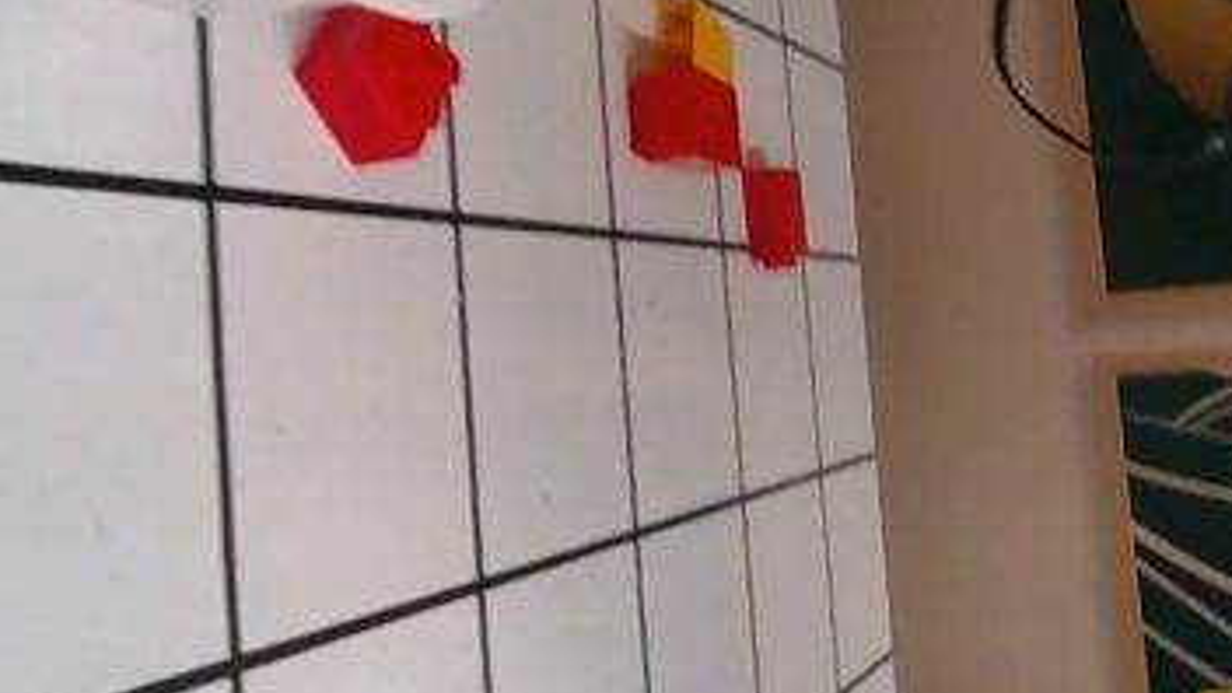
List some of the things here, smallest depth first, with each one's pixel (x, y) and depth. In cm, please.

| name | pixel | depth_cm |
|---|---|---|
| red toy block | [379, 85] | 32.5 |
| red toy block | [680, 110] | 48.6 |
| red toy block | [771, 197] | 58.2 |

